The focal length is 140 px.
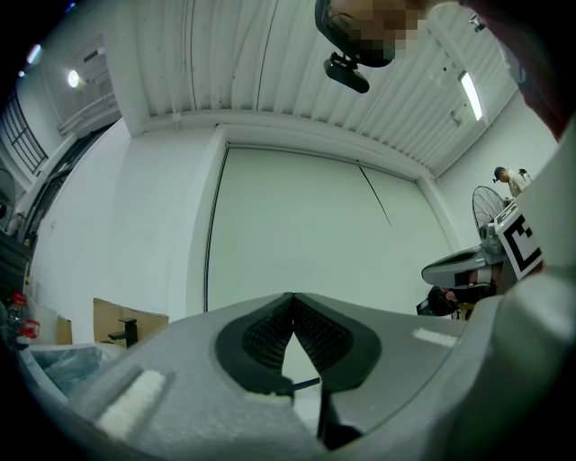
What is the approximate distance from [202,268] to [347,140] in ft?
6.823

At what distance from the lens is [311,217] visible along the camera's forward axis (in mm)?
1107

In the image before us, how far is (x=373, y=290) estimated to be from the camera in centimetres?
91.9

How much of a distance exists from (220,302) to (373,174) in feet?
7.521

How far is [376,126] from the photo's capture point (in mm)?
1489

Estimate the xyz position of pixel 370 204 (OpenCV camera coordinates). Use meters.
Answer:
(0.910, -0.254, 1.375)

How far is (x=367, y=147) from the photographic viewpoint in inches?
63.47

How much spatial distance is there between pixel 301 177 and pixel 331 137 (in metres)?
0.770

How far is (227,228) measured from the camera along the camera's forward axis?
90.8 centimetres

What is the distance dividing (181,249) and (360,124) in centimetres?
236.2

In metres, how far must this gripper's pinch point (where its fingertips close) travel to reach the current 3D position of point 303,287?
0.807

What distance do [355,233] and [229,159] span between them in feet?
4.610

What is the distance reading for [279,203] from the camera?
3.608ft

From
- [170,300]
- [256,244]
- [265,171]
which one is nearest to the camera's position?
[170,300]

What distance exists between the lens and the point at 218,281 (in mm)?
742

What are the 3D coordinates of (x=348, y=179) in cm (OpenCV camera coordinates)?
(71.4, -57.3, 149.5)

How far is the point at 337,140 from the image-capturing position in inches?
58.80

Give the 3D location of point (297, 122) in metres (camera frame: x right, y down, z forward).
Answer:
(0.099, -1.201, 1.329)

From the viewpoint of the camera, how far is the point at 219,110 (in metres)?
1.134

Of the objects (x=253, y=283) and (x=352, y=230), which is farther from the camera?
(x=352, y=230)

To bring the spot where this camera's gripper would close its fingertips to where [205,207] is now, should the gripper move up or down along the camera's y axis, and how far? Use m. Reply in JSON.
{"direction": "up", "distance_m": 0.187}

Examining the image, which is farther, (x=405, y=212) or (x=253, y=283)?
(x=405, y=212)

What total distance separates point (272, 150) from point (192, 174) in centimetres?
93.7

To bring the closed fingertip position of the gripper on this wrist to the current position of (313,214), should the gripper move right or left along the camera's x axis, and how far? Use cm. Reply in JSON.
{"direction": "right", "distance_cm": 20.0}

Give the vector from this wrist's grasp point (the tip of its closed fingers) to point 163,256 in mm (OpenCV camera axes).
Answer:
(-652, 94, 433)

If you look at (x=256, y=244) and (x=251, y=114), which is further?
(x=251, y=114)

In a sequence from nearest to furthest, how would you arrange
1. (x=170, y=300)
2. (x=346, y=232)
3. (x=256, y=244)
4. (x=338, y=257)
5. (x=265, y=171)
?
(x=170, y=300) → (x=256, y=244) → (x=338, y=257) → (x=346, y=232) → (x=265, y=171)
